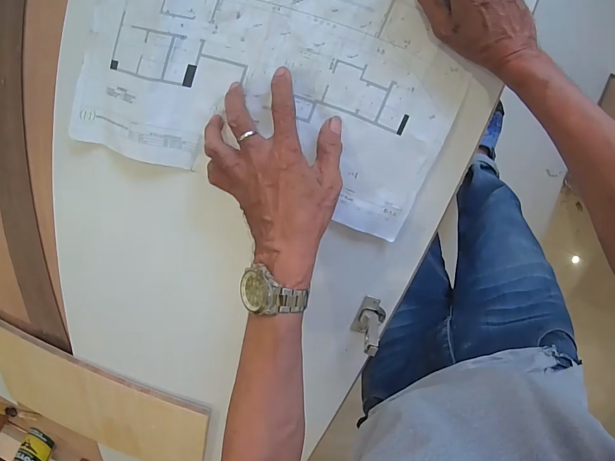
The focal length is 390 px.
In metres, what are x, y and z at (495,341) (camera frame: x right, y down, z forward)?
(0.263, 0.150, 0.482)

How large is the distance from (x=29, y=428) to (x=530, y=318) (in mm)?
1384

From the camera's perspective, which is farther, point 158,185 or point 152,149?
point 158,185

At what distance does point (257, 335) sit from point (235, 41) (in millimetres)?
295

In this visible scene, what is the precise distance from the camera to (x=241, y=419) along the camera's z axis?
1.124 feet

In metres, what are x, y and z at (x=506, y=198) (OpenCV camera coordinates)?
(0.414, -0.078, 0.740)

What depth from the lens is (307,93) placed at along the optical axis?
15.04 inches

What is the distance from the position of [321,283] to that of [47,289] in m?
0.492

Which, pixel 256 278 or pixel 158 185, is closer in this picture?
pixel 256 278

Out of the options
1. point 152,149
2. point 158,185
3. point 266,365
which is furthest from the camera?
point 158,185

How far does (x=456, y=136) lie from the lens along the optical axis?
0.378 metres

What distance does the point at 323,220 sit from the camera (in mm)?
358

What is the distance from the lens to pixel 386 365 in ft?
1.840

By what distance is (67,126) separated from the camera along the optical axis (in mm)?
414

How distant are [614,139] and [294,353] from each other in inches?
13.07

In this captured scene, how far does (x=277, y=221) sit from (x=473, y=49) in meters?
0.239

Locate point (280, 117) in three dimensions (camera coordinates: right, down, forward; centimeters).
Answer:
(-2.5, -10.4, 34.7)

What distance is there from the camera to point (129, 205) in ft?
1.567

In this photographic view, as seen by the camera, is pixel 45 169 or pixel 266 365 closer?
pixel 266 365

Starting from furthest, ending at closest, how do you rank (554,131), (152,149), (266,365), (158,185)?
(158,185) → (152,149) → (266,365) → (554,131)

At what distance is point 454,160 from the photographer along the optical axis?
39.1 centimetres

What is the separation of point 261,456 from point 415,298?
1.362 feet

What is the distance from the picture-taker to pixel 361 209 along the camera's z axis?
0.425 meters
